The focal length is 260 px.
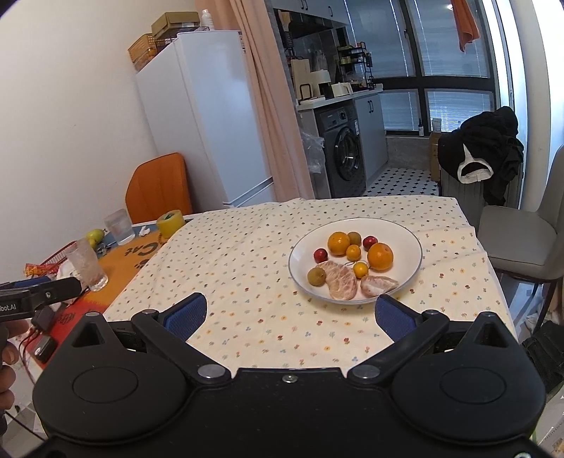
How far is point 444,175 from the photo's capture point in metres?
1.13

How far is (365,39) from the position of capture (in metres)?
2.27

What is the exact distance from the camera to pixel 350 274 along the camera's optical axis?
1.228 ft

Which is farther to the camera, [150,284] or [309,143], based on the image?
[309,143]

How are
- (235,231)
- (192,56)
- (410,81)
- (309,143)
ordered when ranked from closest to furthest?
(235,231)
(192,56)
(309,143)
(410,81)

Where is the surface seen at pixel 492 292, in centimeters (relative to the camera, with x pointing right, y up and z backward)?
(29.3, -8.7, -29.0)

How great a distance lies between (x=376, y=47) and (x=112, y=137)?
2.68 meters

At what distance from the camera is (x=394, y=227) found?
434 millimetres

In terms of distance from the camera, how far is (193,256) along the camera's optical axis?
57.2 centimetres

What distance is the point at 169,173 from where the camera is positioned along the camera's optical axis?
1.22m

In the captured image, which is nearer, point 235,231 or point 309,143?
point 235,231

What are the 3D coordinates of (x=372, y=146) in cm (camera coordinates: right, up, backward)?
(81.3, 85.1, -240.7)

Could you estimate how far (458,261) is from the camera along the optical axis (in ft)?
1.16

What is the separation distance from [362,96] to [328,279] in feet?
7.42

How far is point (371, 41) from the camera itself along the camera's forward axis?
7.345ft

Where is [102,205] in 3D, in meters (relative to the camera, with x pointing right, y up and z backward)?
(-1.045, 0.152, -1.188)

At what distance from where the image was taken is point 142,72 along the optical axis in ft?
3.56

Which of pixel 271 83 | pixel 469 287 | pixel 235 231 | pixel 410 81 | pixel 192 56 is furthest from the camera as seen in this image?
pixel 410 81

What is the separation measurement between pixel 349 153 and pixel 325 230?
5.689 ft

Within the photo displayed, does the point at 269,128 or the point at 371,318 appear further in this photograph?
the point at 269,128

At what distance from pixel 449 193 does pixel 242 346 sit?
1.23 m

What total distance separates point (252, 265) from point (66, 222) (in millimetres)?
1224

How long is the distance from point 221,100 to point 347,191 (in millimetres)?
1302
